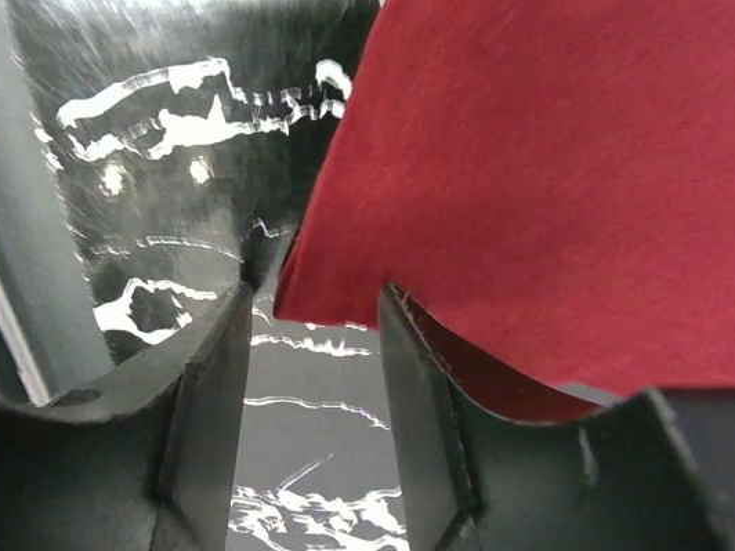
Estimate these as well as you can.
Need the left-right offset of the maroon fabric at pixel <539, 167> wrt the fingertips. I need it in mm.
55 mm to the right.
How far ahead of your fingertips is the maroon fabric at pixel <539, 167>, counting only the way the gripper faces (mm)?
13 mm.
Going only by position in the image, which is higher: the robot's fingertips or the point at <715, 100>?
The point at <715, 100>.
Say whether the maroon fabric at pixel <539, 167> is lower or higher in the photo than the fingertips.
Higher.
